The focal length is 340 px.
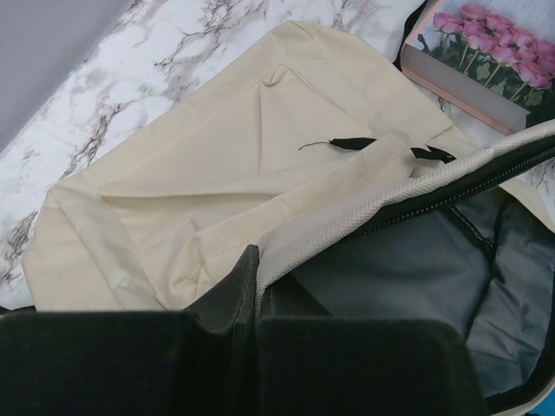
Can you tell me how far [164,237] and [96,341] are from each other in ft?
0.984

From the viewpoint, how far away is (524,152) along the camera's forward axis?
0.371ft

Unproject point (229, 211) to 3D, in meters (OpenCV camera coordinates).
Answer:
(-0.048, 0.000, 0.323)

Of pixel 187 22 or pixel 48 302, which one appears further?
pixel 187 22

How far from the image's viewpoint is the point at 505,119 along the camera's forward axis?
0.333 metres

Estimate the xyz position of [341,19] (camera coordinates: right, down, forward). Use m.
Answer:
(0.073, -0.230, 0.402)

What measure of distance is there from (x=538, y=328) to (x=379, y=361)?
11.59 inches

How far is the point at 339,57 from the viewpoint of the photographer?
358 millimetres

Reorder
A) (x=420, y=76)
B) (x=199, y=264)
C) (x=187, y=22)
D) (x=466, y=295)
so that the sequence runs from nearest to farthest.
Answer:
1. (x=466, y=295)
2. (x=199, y=264)
3. (x=420, y=76)
4. (x=187, y=22)

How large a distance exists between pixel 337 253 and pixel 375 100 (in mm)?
165

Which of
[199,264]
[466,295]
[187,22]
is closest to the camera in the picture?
[466,295]

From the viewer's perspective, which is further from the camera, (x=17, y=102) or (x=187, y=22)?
(x=187, y=22)

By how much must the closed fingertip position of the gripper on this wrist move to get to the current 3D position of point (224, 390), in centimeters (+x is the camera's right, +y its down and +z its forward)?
(-0.3, 1.2, -9.1)

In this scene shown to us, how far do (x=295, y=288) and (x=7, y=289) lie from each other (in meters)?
0.353

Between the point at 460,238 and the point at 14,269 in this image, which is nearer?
the point at 460,238

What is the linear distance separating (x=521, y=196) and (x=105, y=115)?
415mm

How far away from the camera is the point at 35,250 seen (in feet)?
1.001

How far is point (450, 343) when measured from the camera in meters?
0.032

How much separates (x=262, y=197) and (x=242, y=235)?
0.044 meters

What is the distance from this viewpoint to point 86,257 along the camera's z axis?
305 mm

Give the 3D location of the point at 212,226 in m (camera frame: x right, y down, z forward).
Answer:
(-0.060, 0.013, 0.303)

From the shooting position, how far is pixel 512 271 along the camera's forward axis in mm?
267

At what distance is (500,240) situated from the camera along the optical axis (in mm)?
278

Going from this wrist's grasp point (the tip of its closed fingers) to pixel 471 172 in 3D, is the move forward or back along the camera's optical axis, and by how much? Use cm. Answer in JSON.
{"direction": "back", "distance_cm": 3.9}

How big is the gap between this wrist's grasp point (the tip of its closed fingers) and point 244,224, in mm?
155

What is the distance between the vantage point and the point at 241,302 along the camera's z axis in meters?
0.086

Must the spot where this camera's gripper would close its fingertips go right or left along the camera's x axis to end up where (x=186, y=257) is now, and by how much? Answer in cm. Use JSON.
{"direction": "left", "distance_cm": 7.7}
